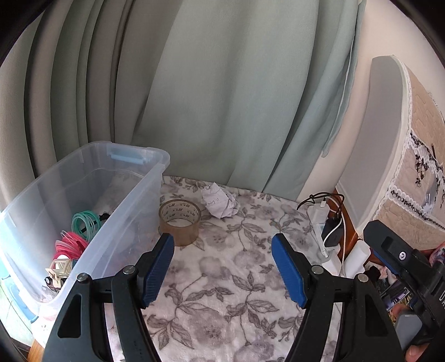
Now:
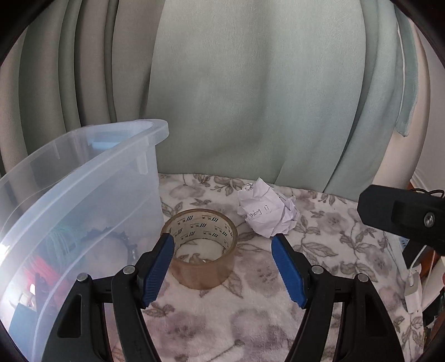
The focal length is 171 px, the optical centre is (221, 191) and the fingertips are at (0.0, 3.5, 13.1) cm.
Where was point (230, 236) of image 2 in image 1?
[196, 215]
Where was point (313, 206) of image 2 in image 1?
[253, 201]
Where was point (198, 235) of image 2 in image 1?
[177, 216]
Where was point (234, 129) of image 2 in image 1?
[200, 148]
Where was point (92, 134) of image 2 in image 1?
[111, 148]
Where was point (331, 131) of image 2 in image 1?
[265, 153]
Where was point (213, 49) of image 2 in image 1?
[192, 97]
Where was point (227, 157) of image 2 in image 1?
[195, 166]
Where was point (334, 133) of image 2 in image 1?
[267, 155]
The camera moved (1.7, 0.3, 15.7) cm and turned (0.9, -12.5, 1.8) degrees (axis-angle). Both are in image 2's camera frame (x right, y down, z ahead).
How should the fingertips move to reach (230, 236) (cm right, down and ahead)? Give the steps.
Same point in image 1: (196, 215)
Lens distortion: too large to triangulate
Estimated depth ≈ 19.1 cm
Right of the camera ≈ 1.1 cm
Down from the camera ≈ 5.2 cm
Offset = (right, down, depth) − fingertips = (1.1, 5.2, 19.1) − (0.0, 3.5, 13.1) = (1.1, 1.7, 6.0) cm
Is that point where the fingertips would close? no
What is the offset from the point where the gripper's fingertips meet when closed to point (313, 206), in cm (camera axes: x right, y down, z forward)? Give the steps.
Same point in image 1: (253, 201)
Lens distortion: too large to triangulate
Estimated depth ≈ 29.7 cm
Right of the camera ≈ 17.9 cm
Down from the camera ≈ 3.0 cm
Offset = (right, down, depth) − fingertips = (17.9, 3.0, 29.7) − (0.0, 3.5, 13.1) = (17.9, -0.5, 16.6) cm
Is that point where the fingertips would close? no
